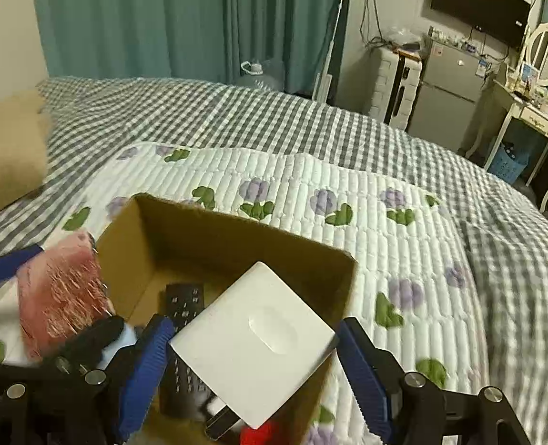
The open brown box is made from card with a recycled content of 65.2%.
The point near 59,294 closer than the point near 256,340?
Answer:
No.
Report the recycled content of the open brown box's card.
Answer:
The card has a recycled content of 65.2%.
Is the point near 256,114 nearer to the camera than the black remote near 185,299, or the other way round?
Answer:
The black remote.
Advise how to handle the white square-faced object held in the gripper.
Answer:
Keep a gentle, steady grip on its sides and lower it slowly so it doesn't slip or knock the things around it.
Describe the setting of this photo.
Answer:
A bedroom, above a bed
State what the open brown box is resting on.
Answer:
A patterned bed cover
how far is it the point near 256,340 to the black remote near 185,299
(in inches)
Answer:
8.6 inches.
